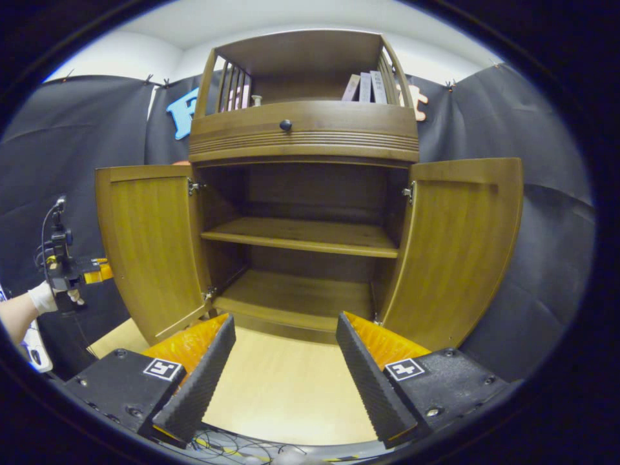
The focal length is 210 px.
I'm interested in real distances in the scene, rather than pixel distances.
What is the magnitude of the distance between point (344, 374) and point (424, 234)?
48.1 centimetres

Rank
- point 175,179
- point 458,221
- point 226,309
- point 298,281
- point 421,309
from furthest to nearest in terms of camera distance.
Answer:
point 298,281 → point 226,309 → point 175,179 → point 421,309 → point 458,221

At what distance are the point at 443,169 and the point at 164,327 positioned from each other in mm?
749

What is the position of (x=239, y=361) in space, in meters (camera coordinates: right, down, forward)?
(-0.196, 0.438, 0.473)

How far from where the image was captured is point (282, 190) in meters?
0.863

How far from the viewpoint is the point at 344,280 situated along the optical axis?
915 millimetres

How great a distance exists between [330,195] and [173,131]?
934 mm

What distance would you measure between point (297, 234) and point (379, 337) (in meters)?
0.501

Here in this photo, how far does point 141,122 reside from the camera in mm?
670

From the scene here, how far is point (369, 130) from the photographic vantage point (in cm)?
38.2

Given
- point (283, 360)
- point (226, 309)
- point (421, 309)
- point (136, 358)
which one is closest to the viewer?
point (136, 358)

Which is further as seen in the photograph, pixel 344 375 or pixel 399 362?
pixel 344 375

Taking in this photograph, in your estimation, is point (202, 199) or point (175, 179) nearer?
point (175, 179)

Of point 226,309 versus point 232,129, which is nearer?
point 232,129

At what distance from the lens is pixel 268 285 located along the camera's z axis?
0.828 meters

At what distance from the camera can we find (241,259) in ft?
2.872

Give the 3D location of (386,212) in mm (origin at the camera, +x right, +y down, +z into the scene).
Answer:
(283, -85, 719)

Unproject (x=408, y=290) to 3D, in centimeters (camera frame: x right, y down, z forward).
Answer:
(21.1, 13.4, 38.5)

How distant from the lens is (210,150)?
1.433 feet

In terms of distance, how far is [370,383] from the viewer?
7.1 cm

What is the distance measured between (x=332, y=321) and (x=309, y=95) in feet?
3.371

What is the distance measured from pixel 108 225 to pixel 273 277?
2.410 ft

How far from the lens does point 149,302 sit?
0.365 m
